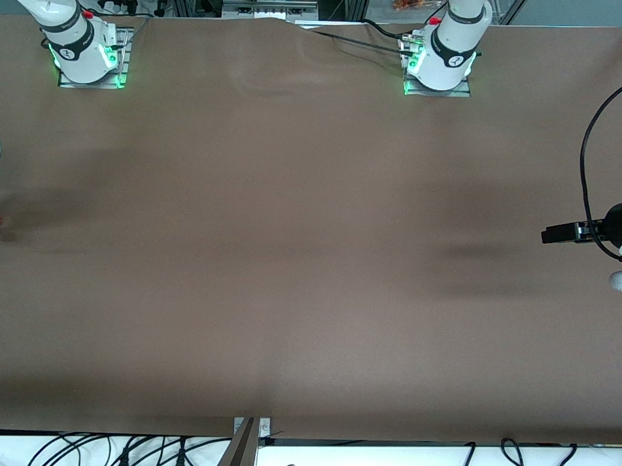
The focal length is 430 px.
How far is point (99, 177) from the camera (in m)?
1.167
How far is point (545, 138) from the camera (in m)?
1.195
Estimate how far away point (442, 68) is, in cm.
117.8
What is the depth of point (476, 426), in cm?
96.2
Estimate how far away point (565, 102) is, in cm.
123.7
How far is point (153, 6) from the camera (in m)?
2.163
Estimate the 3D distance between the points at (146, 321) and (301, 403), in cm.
41.6
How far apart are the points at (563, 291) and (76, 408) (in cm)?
120.4
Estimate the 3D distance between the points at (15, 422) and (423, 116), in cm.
129.4
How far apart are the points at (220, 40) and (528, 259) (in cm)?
105.4
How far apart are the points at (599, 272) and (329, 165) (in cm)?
73.1
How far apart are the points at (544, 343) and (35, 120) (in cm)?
145.7
